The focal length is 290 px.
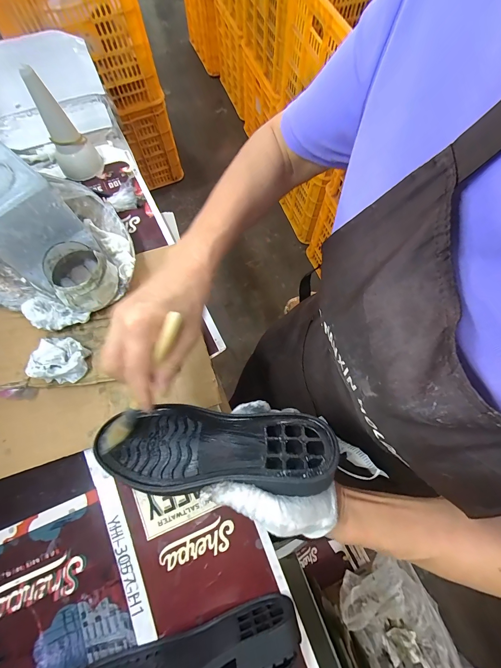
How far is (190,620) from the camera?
312mm

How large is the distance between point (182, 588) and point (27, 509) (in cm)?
20.3

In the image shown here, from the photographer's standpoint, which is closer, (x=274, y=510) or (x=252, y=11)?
(x=274, y=510)

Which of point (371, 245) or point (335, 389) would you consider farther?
point (335, 389)

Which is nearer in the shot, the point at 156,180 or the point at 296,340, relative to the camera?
the point at 296,340

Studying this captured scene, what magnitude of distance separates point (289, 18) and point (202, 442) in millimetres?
1242

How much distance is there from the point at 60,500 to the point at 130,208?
0.43 meters

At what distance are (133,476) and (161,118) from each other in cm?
147.6

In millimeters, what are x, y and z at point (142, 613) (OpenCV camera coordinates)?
(-119, 308, 316)

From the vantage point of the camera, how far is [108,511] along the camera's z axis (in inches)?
13.39

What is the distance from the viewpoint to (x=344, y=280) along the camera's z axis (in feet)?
0.79

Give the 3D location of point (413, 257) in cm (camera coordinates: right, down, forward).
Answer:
(10.2, -4.8, 18.0)

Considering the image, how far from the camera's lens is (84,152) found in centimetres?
48.6

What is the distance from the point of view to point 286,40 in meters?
0.94

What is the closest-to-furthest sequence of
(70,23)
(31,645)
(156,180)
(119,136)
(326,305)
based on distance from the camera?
(326,305)
(31,645)
(119,136)
(70,23)
(156,180)

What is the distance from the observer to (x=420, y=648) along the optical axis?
74.6 cm

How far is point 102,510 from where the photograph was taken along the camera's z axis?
0.34 metres

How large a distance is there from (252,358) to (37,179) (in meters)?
0.42

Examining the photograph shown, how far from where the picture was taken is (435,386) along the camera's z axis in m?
0.15

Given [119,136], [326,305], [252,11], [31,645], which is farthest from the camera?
[252,11]

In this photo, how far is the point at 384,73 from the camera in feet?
0.65

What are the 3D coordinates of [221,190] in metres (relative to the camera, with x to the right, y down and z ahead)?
(-0.031, -0.151, 0.302)

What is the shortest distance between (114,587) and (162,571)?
55mm
